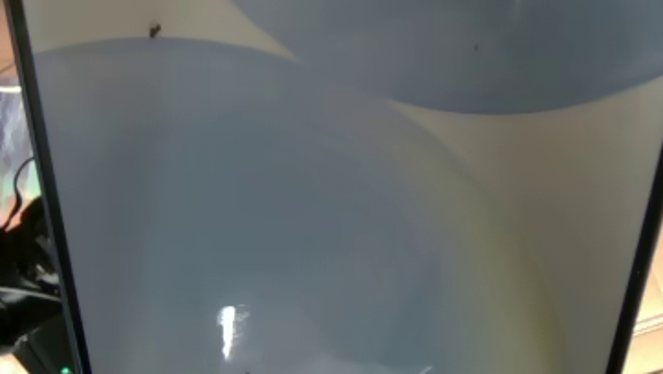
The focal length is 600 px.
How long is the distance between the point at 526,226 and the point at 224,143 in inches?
1.44

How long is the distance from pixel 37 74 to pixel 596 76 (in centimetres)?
6.1

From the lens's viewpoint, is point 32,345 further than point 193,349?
Yes

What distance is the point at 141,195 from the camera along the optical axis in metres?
0.071

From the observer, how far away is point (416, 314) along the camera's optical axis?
0.245ft

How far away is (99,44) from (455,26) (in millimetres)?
38

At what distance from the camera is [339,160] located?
0.068m

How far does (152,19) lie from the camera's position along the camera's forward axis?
0.211 ft

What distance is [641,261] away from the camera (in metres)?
0.070

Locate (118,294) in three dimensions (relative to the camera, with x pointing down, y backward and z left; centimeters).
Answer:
(1.4, -7.6, 2.7)

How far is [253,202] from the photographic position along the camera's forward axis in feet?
0.232

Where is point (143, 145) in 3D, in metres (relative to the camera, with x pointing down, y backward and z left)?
(-0.005, -0.069, 0.021)

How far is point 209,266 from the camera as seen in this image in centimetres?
7.4

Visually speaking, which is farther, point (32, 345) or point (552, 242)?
point (32, 345)

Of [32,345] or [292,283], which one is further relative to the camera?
[32,345]

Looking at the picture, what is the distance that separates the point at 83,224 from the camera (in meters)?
0.073

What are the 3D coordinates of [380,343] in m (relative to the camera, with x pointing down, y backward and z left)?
(0.020, -0.077, -0.006)

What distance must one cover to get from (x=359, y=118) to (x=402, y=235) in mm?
15

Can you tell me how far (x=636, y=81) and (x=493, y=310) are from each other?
32 millimetres

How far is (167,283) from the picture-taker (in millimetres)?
75
